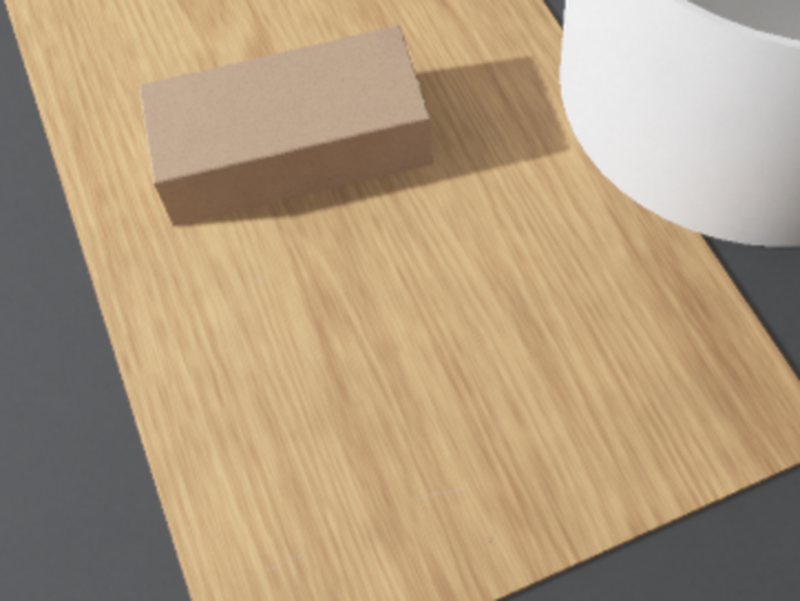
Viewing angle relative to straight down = 28 degrees
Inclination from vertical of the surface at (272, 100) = 90 degrees
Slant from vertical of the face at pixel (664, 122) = 1 degree
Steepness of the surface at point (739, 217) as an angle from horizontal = 89 degrees
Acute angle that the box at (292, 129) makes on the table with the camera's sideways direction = 14 degrees
